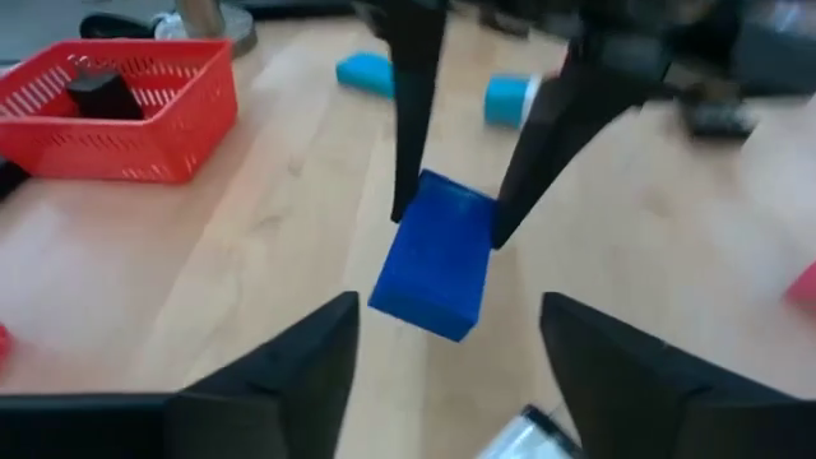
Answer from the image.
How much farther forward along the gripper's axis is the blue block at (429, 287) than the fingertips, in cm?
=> 2.2 cm
